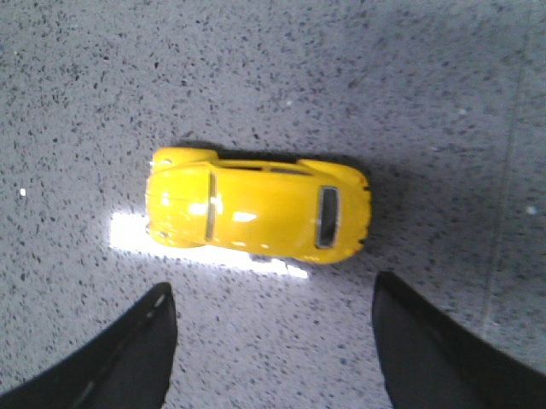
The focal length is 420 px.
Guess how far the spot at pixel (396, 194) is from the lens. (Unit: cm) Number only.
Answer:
20.4
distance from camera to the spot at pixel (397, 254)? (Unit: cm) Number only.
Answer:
20.5
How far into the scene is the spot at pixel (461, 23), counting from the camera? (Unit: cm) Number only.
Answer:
19.6
